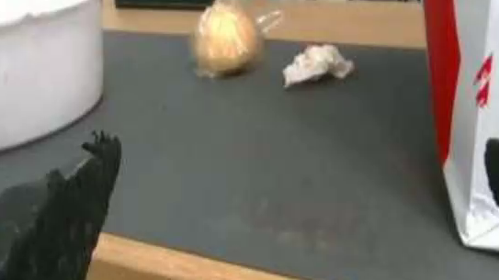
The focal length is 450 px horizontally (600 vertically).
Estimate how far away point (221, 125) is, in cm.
44.0
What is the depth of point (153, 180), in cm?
36.9
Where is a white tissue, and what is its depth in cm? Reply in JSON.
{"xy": [321, 61], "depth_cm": 50.0}
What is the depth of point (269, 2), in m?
0.878
